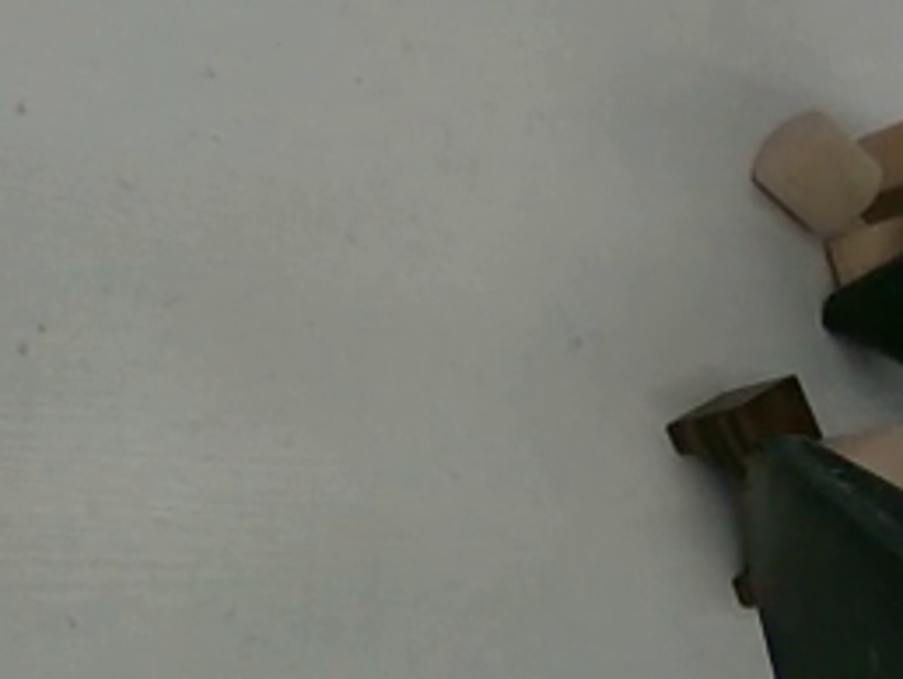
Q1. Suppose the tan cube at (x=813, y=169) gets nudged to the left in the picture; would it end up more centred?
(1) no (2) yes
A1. 2

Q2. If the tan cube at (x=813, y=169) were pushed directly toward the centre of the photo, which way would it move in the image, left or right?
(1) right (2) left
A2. 2

